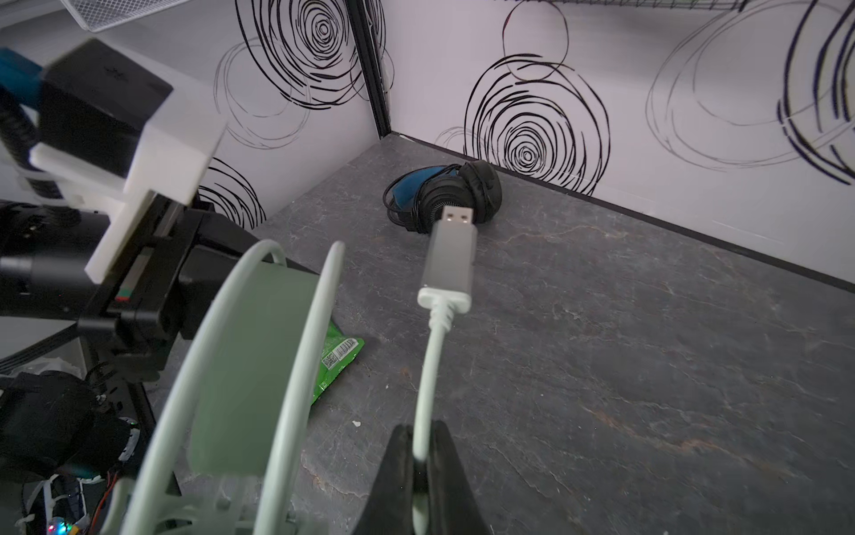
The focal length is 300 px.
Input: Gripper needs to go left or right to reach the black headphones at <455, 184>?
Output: right
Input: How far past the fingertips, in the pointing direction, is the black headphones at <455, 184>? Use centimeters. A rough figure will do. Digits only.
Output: 42
